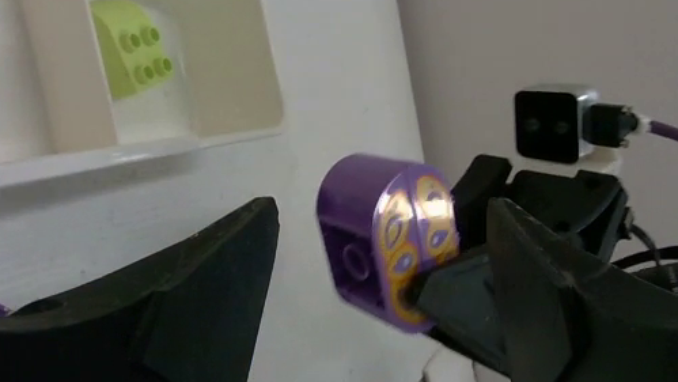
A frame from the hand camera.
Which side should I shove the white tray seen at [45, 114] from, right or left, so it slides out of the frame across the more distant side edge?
left

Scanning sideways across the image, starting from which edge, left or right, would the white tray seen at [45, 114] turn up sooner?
left

